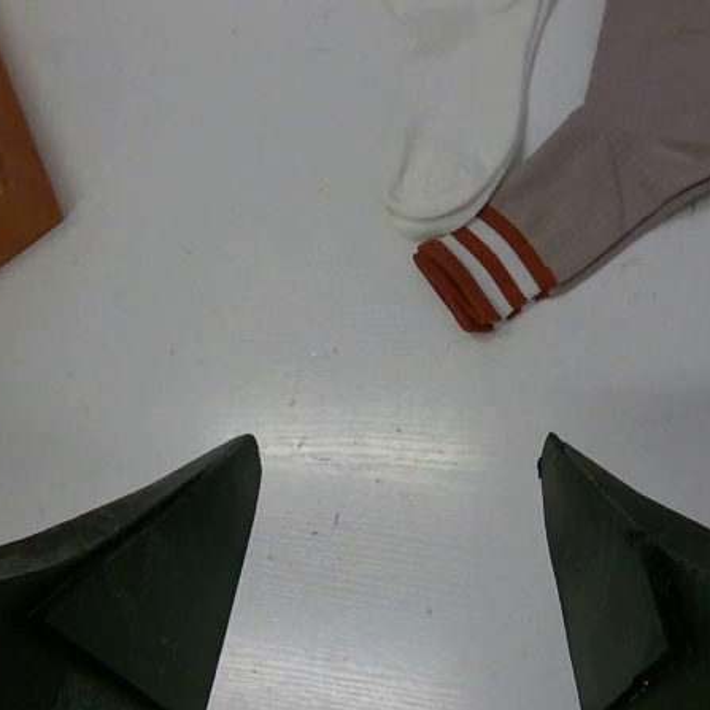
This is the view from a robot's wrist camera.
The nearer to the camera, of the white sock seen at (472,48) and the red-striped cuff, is the red-striped cuff.
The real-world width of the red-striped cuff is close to 6.1 centimeters.
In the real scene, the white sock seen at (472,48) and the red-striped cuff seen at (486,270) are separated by 17.1 centimeters, point to point.
